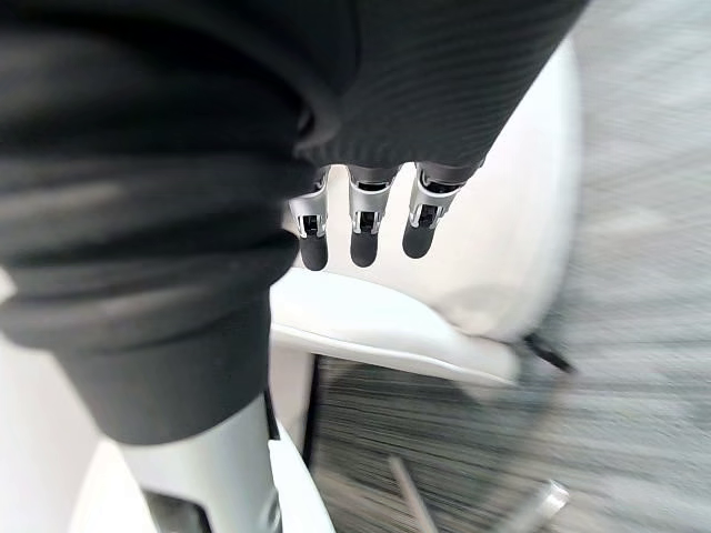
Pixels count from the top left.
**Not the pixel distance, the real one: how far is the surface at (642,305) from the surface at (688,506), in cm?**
27.6 cm

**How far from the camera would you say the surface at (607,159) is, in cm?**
61.3 cm

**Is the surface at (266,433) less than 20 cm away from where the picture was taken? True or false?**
True

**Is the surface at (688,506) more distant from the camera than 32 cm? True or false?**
True

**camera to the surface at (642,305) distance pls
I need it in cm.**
52.1 cm

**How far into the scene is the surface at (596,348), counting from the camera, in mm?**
552 mm

